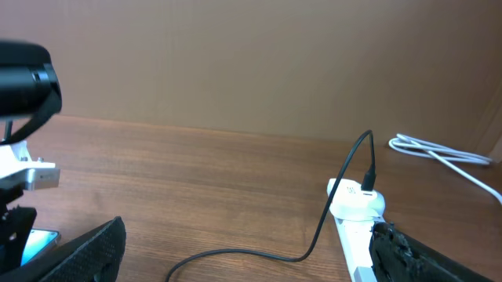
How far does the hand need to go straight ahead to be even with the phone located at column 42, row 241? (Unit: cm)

14.6

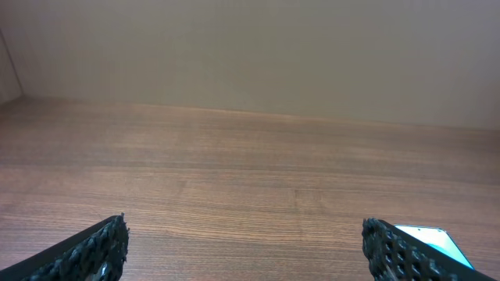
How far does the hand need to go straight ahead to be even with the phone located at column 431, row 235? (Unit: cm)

16.3

